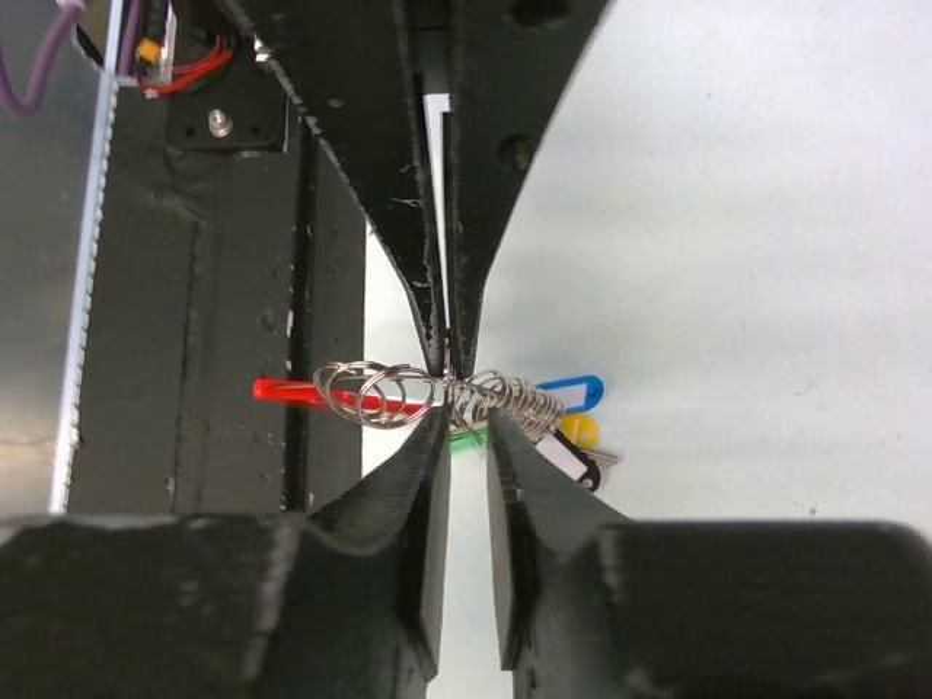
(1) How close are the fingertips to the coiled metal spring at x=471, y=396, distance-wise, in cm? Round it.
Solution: About 2 centimetres.
